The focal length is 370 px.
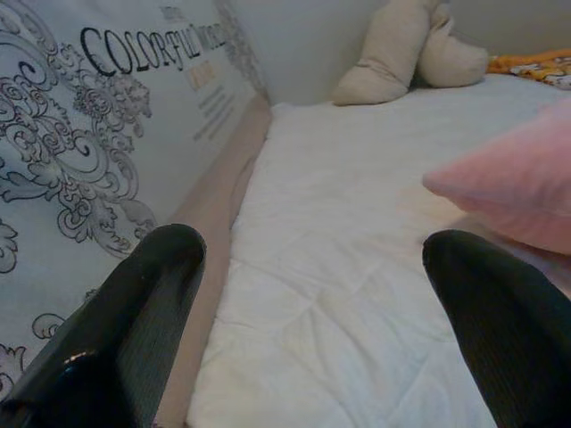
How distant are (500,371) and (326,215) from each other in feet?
1.73

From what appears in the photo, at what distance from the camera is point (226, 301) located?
1.444 feet

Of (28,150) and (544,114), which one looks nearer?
(28,150)

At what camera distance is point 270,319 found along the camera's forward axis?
0.40 meters

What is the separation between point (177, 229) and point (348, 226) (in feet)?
1.53

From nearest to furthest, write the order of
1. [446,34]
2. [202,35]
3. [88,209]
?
1. [88,209]
2. [202,35]
3. [446,34]

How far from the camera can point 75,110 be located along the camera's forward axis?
39.7cm

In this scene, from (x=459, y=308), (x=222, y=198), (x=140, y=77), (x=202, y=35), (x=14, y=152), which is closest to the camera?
(x=459, y=308)

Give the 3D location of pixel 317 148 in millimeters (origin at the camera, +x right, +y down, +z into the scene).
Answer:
(69, -165, 902)

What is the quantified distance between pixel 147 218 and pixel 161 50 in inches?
13.85

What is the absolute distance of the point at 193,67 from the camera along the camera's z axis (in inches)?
30.48

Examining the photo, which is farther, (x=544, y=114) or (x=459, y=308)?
(x=544, y=114)

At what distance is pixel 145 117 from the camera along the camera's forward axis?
53.2cm

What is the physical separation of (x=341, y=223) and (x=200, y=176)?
27.2 cm

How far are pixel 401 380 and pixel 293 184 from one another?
1.539 feet

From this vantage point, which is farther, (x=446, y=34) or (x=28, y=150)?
(x=446, y=34)

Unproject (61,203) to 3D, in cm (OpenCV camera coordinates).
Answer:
(-20.8, -1.1, 33.6)

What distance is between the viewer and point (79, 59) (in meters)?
0.43

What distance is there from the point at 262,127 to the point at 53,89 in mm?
754

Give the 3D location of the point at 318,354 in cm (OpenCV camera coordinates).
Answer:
(2.8, 13.3, 35.4)

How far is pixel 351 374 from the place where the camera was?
13.07 inches

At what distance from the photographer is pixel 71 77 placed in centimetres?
40.8

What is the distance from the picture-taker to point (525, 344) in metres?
0.07
